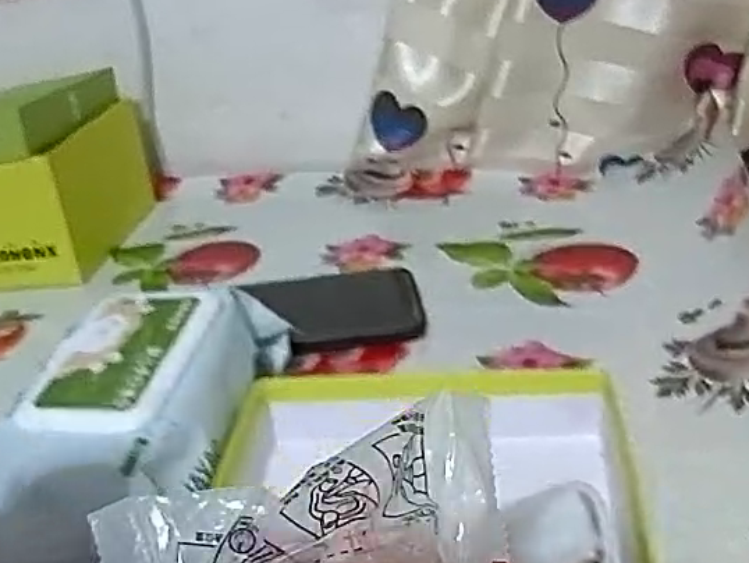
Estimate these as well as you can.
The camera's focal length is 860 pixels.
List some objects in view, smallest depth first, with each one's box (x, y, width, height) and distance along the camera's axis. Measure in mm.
- wet wipes package: [1, 287, 287, 206], 326 mm
- black smartphone: [238, 269, 188, 84], 476 mm

